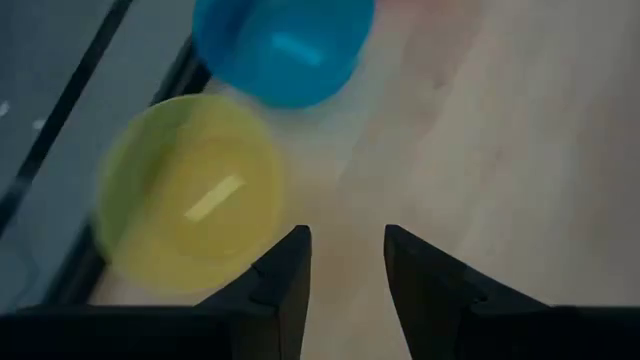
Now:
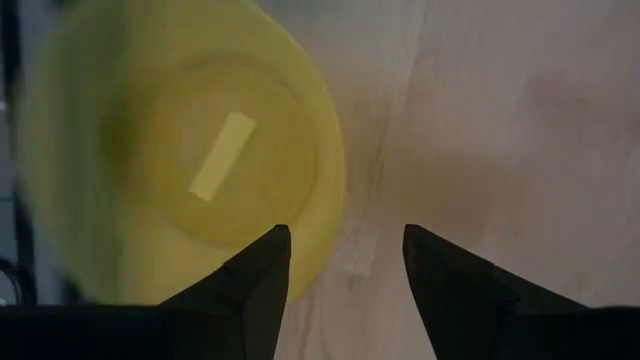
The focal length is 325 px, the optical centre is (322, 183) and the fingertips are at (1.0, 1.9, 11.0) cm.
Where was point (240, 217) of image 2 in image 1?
[211, 237]
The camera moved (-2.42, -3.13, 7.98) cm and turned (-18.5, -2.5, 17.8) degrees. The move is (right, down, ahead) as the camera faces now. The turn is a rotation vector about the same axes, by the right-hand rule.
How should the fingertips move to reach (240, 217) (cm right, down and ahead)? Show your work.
Match in image 1: (211, 237)
Lens distortion: small
Without the rotation = (211, 237) rotated by (18.5, 2.5, -17.8) degrees = (233, 161)
Disparity in y = 161 - 217 = -56 px
Pixels from centre = 161 - 183 = -22 px
Depth = (focal length * move down - pixels from centre * move ahead) / disparity = (325 * (-3.13) - (-22) * 7.98) / (-56) = (-1017.25 - (-175.56)) / (-56) = -841.69 / (-56) = 15.0 cm
Right of the camera = (x - centre x) * depth / focal length = (240 - 322) * 15.0 / 325 = -3.8 cm
Down from the camera = (y - centre y) * depth / focal length = (217 - 183) * 15.0 / 325 = 1.6 cm
Offset = (right, down, depth) - fingertips = (-3.8, 1.6, 15.0) - (1.0, 1.9, 11.0) = (-4.8, -0.3, 4.0) cm
If I closed now, would that point be between the fingertips? no
